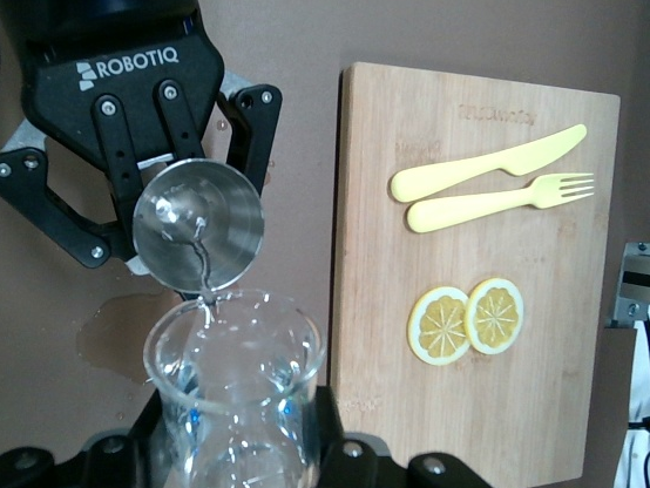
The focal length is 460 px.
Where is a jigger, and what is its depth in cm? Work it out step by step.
Position in the image: (197, 212)
Opposite edges: (198, 160), (198, 293)
Apparent span = 293 - 160 = 133 px
True span ≈ 4.4 cm
Depth = focal length · true span / apparent span = 460 · 4.4 / 133 = 15.2 cm
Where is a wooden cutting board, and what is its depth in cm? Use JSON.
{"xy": [507, 412], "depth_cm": 36.2}
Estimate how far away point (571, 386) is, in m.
0.378
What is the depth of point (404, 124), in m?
0.308
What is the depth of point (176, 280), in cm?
14.8
